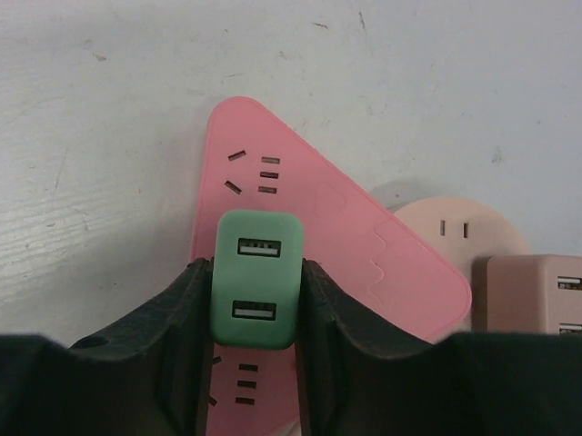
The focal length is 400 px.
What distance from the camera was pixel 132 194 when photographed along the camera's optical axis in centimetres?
17.4

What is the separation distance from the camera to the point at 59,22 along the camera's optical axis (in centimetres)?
16.6

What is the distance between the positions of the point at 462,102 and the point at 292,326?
0.223 meters

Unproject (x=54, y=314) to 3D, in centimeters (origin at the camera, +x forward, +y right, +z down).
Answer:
(15.6, -9.9, 4.0)

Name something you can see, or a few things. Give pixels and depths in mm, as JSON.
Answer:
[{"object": "green plug", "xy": [258, 281], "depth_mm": 113}, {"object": "pink socket strip", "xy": [351, 235], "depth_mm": 158}, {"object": "tan adapter", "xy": [538, 291], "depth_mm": 164}, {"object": "round beige socket", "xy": [461, 226], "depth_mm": 198}]

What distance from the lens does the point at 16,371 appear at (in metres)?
0.032

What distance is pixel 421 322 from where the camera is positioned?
0.155 metres

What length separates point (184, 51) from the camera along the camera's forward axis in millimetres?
190

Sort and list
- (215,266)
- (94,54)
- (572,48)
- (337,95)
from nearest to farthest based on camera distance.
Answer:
(215,266) → (94,54) → (337,95) → (572,48)

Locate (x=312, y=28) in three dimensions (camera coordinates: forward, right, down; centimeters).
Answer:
(22.4, 1.2, -10.8)

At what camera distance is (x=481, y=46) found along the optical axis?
0.936 feet

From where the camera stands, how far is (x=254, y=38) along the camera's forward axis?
0.682 ft

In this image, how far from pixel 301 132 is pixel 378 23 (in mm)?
93

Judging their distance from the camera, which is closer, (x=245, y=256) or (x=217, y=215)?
(x=245, y=256)

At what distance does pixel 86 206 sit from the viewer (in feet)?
0.542

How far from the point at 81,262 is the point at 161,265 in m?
0.034

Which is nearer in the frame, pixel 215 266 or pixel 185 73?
pixel 215 266

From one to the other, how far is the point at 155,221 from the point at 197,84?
7.1 cm
